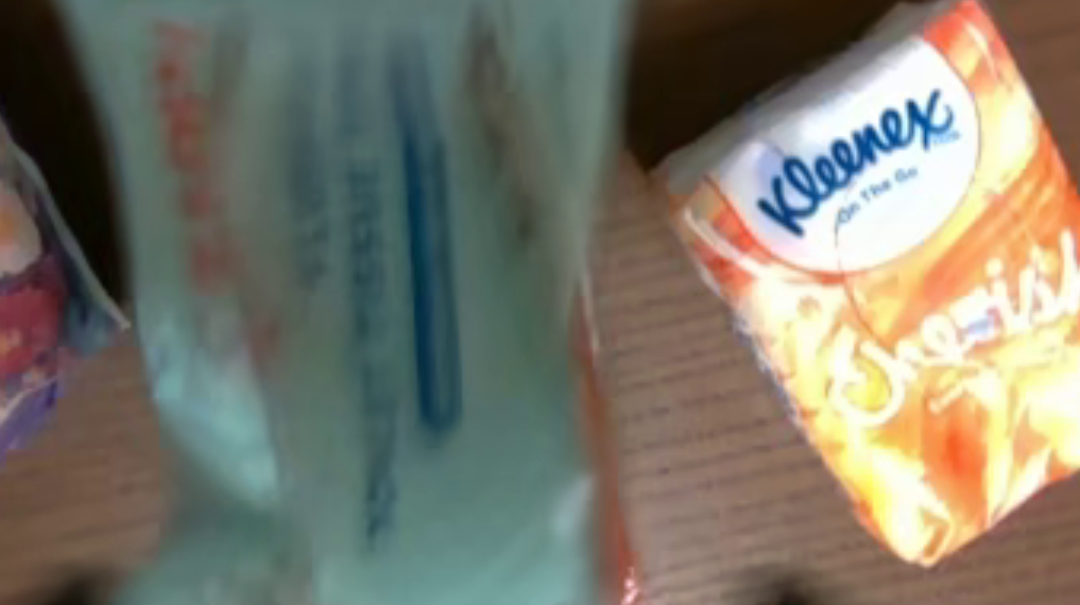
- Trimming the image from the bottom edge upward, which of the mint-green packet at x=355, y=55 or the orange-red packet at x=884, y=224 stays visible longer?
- the mint-green packet
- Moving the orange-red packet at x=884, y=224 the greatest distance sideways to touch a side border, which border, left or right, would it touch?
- left
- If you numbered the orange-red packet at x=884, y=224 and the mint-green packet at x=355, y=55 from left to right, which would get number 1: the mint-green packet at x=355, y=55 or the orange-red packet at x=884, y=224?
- the mint-green packet
